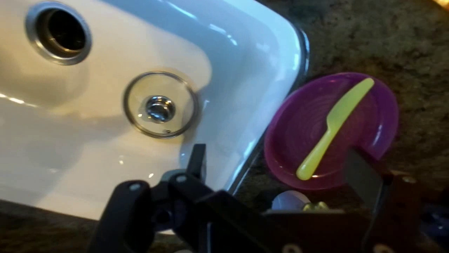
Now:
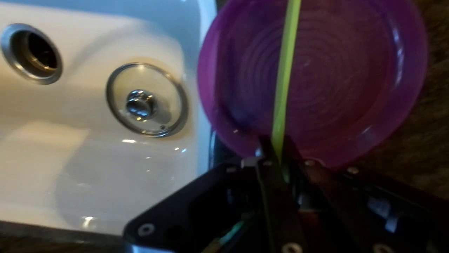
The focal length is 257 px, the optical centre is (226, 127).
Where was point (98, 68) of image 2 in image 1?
[126, 66]
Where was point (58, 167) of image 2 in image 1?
[55, 149]
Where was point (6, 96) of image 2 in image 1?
[7, 63]
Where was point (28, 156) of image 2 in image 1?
[19, 132]
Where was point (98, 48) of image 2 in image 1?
[135, 49]
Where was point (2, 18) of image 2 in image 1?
out of view
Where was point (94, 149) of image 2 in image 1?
[92, 137]
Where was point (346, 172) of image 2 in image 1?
on the gripper
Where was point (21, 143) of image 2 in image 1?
[8, 116]
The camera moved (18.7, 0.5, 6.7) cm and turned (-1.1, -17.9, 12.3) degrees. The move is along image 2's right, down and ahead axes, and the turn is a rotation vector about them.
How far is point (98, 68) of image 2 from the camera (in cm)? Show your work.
Match in image 1: (126, 66)
Lens distortion: small
With the camera's turn undone = (126, 66) rotated by (1.1, 17.9, -12.3) degrees = (200, 78)
Shift in x = 200 - 98 = 102 px
Pixels from centre = 200 - 226 = -26 px
Depth = (focal length * move right - pixels from centre * move ahead) / shift = (257 * 18.7 - (-26) * 6.7) / 102 = (4805.9 - (-174.2)) / 102 = 4980.1 / 102 = 48.8 cm
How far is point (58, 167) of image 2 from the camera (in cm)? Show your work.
Match in image 1: (55, 149)
Lens distortion: small
With the camera's turn undone = (55, 149) rotated by (1.1, 17.9, -12.3) degrees = (160, 165)
Shift in x = 160 - 58 = 102 px
Pixels from centre = 160 - 226 = -66 px
Depth = (focal length * move right - pixels from centre * move ahead) / shift = (257 * 18.7 - (-66) * 6.7) / 102 = (4805.9 - (-442.2)) / 102 = 5248.1 / 102 = 51.5 cm
